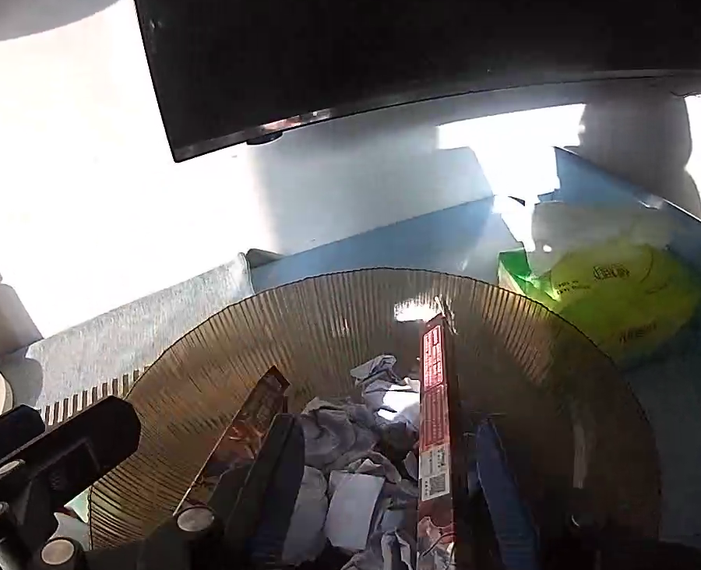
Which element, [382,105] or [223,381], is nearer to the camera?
[223,381]

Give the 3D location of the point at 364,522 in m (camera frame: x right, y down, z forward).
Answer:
(0.005, 0.105, 0.195)

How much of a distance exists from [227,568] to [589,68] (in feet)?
1.41

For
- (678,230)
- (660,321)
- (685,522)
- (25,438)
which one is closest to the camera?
(25,438)

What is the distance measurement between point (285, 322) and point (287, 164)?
0.19 meters

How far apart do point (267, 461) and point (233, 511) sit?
0.053 feet

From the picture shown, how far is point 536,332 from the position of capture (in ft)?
0.88

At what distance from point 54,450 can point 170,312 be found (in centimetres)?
34.2

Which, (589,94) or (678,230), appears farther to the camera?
(589,94)

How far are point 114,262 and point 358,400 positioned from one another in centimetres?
29.7

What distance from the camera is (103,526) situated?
0.591ft

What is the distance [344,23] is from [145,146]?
20.7 centimetres

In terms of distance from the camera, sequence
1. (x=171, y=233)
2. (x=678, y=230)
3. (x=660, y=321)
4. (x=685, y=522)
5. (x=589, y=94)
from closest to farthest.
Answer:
(x=685, y=522), (x=660, y=321), (x=678, y=230), (x=171, y=233), (x=589, y=94)

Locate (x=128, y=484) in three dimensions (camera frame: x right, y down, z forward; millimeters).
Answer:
(-115, 100, 212)

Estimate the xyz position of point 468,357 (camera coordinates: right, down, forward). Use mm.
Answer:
(75, 46, 297)

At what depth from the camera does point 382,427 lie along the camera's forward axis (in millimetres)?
245

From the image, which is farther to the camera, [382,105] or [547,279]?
[382,105]

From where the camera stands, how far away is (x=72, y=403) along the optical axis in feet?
1.16

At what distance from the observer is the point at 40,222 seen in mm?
376

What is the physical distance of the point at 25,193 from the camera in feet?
1.17

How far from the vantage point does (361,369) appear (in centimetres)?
27.4

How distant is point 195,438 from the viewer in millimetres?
265

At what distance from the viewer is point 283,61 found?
28.2 cm
